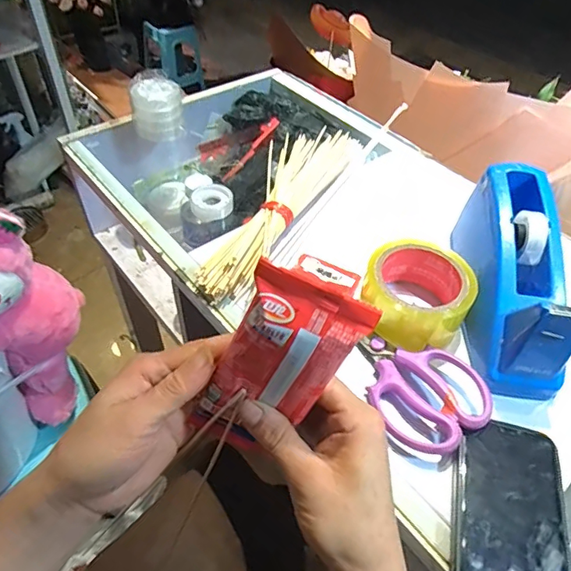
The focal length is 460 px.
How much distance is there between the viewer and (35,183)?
162.8 cm

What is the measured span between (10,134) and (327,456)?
1.86 metres

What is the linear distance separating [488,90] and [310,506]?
0.75m

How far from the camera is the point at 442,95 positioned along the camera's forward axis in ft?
2.59

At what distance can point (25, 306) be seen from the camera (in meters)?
0.54

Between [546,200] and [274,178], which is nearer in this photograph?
[546,200]

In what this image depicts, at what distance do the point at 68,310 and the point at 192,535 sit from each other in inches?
12.59

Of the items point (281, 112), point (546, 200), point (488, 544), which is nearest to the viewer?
point (488, 544)

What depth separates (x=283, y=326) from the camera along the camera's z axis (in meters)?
0.23

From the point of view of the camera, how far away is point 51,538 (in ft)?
0.85

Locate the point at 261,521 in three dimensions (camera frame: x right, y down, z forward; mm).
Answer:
(-33, 320, 630)

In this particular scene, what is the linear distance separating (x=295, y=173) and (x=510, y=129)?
0.46 metres

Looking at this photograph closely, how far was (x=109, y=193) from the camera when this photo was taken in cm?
58.2

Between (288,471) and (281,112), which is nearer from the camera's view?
(288,471)

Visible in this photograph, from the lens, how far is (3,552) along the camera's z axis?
0.26 metres

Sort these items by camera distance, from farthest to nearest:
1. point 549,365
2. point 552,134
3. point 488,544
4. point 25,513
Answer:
point 552,134, point 549,365, point 488,544, point 25,513

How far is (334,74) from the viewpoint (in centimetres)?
147.4

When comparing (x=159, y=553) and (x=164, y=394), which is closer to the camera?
(x=164, y=394)

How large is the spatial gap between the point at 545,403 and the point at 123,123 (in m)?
0.64

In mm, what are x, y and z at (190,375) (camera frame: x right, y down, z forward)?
(-53, 51, 261)

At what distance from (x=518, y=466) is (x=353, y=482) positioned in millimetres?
191

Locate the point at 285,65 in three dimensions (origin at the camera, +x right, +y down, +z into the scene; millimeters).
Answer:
(0, -720, 1518)

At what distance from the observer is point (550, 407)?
40.9 centimetres
